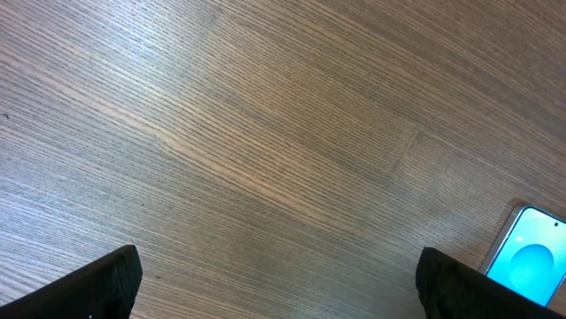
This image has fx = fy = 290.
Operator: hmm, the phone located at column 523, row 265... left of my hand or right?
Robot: right
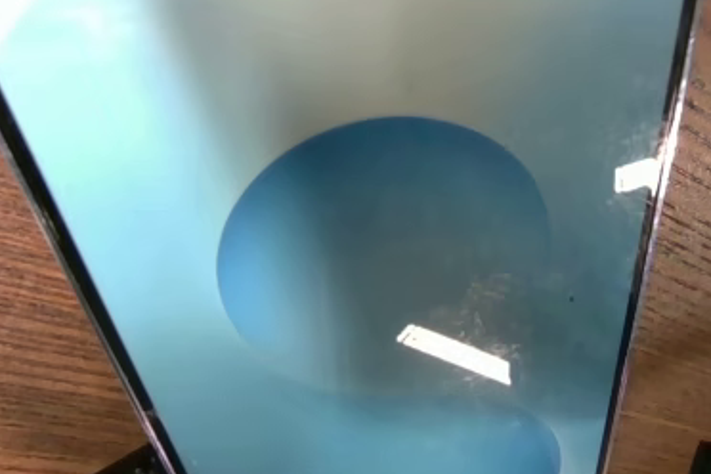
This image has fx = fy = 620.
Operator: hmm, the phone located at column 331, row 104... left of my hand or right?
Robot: left
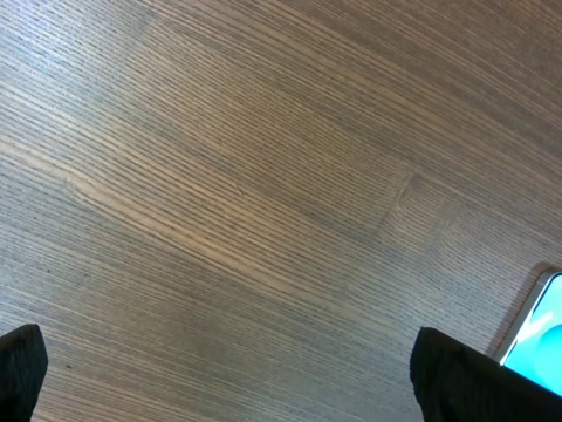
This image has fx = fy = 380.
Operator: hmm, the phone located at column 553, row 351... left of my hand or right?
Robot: right
